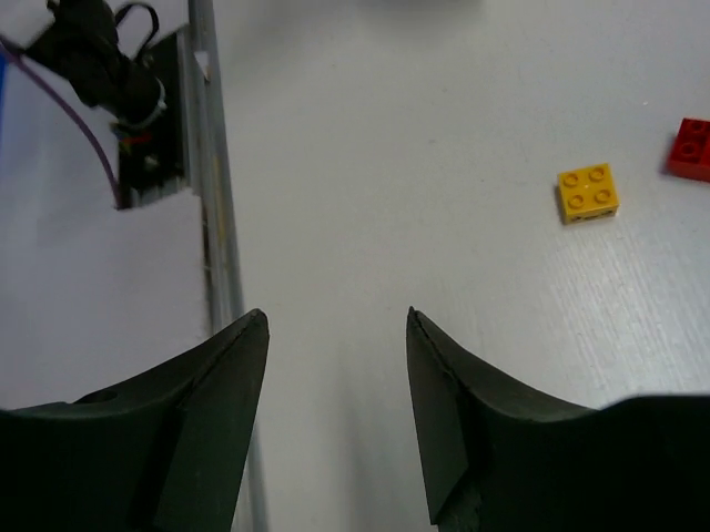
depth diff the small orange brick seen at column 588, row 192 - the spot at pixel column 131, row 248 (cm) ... -19
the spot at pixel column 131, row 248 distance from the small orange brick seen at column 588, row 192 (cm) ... 44
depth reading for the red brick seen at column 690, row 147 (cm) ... 27
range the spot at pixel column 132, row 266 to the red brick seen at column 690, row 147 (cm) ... 50
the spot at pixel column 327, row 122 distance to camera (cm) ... 41
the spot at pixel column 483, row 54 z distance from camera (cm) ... 36
